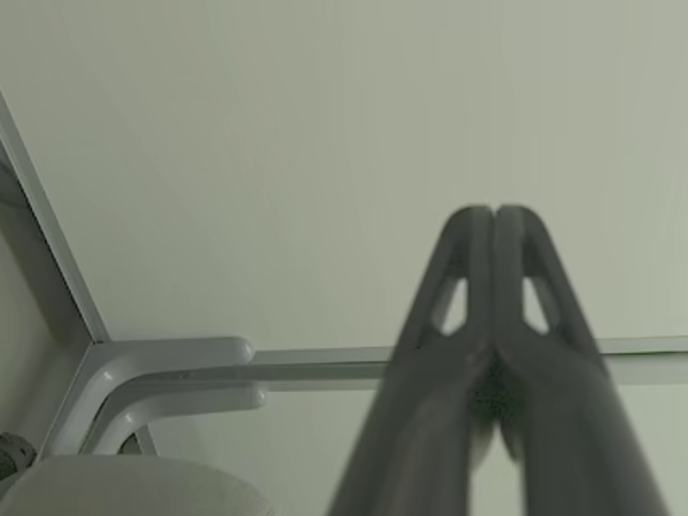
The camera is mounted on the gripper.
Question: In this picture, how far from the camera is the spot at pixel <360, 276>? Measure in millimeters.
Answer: 905mm.

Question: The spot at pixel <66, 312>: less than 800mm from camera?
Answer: Nope.

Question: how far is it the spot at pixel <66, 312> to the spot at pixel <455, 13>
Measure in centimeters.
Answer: 66.1cm.

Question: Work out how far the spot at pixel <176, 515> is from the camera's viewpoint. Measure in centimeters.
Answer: 72.9cm.

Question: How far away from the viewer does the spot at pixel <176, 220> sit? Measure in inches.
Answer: 35.0in.

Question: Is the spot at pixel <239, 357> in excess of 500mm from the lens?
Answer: Yep.

